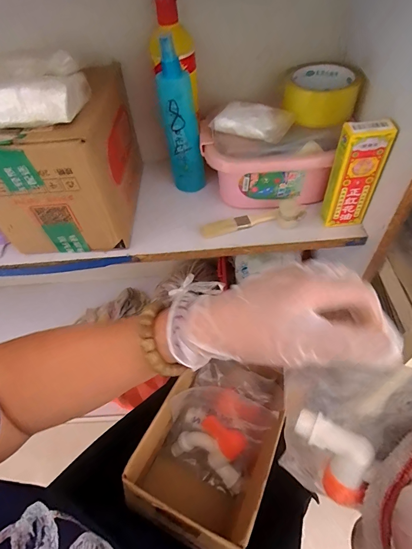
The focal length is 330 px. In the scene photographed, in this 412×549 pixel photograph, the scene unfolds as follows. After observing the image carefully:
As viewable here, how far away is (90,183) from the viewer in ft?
1.19

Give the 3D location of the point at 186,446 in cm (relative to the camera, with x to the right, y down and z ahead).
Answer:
(-2.5, 21.5, 40.6)

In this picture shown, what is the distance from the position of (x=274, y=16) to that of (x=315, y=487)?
0.57m

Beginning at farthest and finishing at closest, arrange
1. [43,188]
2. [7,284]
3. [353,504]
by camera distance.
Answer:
[7,284], [43,188], [353,504]

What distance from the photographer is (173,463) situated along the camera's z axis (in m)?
0.42

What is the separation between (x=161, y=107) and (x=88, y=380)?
0.35 metres

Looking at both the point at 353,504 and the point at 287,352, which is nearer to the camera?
the point at 287,352

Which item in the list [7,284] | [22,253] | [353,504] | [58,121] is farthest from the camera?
[7,284]

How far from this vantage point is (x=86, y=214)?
0.40 metres

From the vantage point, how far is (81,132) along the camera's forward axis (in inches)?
12.90

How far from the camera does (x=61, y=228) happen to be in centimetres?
41.6

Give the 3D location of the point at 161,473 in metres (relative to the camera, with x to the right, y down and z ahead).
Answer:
(-0.057, 0.252, 0.413)

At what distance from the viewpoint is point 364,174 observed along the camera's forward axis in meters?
0.38

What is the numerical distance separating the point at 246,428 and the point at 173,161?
0.38m

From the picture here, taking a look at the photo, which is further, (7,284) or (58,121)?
(7,284)

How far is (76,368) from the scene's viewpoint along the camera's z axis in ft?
0.83

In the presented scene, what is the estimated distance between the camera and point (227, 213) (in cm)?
50.0

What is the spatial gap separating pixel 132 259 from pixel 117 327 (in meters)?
0.21

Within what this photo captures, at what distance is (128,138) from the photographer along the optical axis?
0.46 meters

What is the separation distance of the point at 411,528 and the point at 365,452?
0.04 meters

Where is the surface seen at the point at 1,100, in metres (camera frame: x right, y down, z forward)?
(-0.198, -0.167, 0.314)

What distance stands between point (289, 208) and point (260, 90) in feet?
0.77

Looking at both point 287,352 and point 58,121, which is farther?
point 58,121
